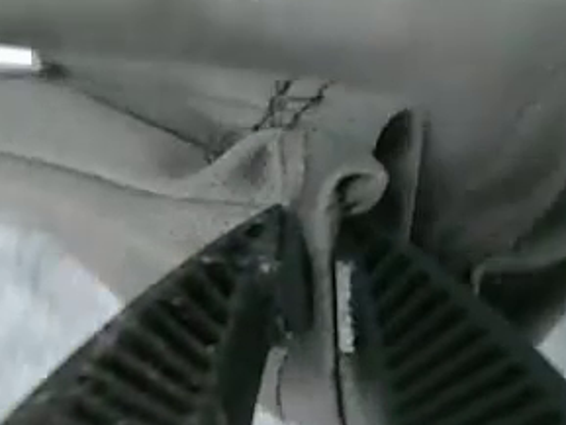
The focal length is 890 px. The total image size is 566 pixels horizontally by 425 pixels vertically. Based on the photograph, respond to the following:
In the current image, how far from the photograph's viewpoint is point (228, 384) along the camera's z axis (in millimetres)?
104

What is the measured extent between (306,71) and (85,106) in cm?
4.8

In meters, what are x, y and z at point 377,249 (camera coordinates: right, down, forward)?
(0.014, 0.005, 0.130)

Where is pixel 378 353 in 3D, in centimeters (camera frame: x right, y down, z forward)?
(1.2, 1.7, 10.8)

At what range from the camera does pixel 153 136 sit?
18.9 cm

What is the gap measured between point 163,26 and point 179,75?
11 mm

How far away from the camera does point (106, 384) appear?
0.332 feet

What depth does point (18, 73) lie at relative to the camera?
0.193 m

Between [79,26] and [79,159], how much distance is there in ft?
0.092

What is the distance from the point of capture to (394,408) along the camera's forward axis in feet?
0.324

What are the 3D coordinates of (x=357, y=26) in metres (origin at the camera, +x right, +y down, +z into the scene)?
(0.015, -0.038, 0.179)

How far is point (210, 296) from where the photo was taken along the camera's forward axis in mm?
116

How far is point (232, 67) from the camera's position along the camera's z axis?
189 mm

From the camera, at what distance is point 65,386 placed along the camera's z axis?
10.2 cm

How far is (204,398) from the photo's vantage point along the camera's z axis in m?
0.100
